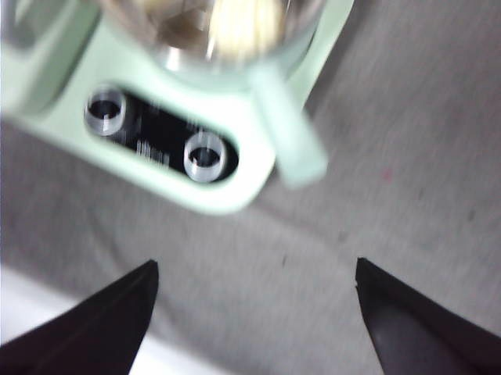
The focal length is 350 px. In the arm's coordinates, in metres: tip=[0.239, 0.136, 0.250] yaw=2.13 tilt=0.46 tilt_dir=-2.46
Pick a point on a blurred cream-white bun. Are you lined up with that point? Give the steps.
Blurred cream-white bun: pixel (243, 23)
Going straight down, the gripper lands at: (269, 235)
Gap right in the picture ≈ -0.017 m
Gap up in the picture ≈ 0.141 m
Picture right, in the arm's axes = (cos(yaw), sin(yaw)) = (cos(2.13), sin(2.13)) = (-0.531, 0.848)
Picture up, in the arm's axes = (-sin(yaw), cos(yaw)) = (-0.848, -0.531)
Move = gap right * picture right + gap up * picture up = -0.017 * (-0.531, 0.848) + 0.141 * (-0.848, -0.531) = (-0.111, -0.089) m
New position = tip + move = (0.239, 0.136) + (-0.111, -0.089) = (0.128, 0.047) m
Length of the move = sqrt((-0.111)^2 + (-0.089)^2) = 0.142 m
Lined up (within 0.02 m)? 0.142 >= 0.02, so no
